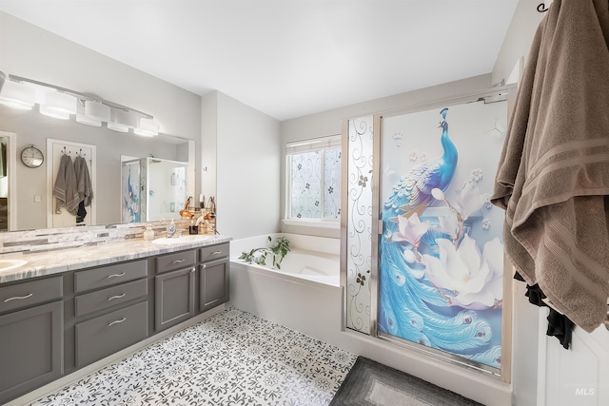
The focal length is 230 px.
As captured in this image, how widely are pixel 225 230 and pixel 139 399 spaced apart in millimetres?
1712

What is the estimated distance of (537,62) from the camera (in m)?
0.73

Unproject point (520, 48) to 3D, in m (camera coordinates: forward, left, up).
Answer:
(1.42, -1.36, 0.97)

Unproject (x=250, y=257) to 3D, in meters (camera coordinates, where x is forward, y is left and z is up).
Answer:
(2.78, 0.66, -0.67)

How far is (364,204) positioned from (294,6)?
149 cm

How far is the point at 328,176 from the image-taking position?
3.42m

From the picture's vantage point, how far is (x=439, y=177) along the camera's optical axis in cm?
152

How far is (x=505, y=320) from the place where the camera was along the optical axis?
4.55ft

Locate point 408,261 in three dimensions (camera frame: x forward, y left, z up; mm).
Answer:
(1642, -760, -423)

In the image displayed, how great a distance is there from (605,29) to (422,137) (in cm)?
100

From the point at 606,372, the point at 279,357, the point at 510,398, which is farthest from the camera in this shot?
the point at 279,357

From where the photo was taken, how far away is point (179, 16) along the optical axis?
164 cm

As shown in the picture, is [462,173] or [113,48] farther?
[113,48]

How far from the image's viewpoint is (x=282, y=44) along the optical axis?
1.91 metres

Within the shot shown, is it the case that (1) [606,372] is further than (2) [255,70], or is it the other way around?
(2) [255,70]

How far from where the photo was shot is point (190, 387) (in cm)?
155

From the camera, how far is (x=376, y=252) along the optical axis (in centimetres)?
177

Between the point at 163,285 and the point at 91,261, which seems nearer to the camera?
the point at 91,261

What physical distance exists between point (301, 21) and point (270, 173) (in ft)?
7.18

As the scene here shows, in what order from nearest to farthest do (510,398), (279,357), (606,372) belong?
(606,372) → (510,398) → (279,357)

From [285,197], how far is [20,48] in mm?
2970

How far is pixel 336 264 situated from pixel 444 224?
5.77ft

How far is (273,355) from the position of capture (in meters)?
1.87
